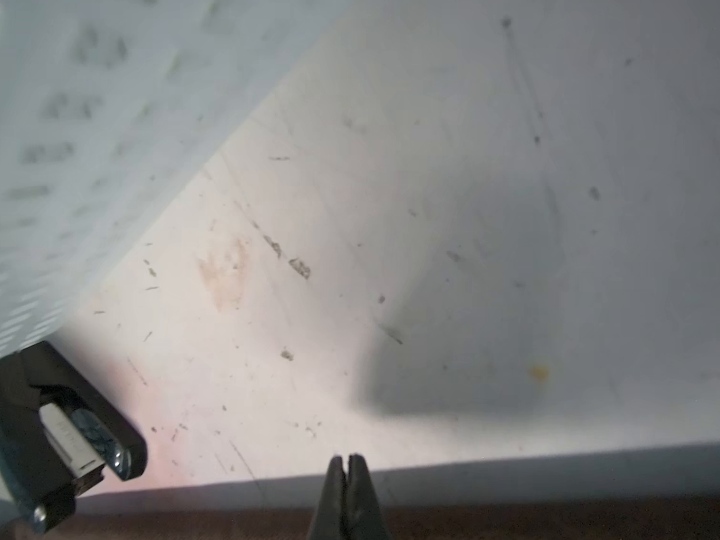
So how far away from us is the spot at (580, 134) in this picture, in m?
Its depth is about 0.072 m.
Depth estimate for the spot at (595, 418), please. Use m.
Maybe 0.081 m.
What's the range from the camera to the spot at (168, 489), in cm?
It's 16.5 cm away.
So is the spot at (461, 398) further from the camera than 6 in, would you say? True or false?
False.
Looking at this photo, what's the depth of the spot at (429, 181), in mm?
The camera is 86 mm from the spot at (429, 181).
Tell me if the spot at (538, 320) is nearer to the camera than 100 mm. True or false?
True.
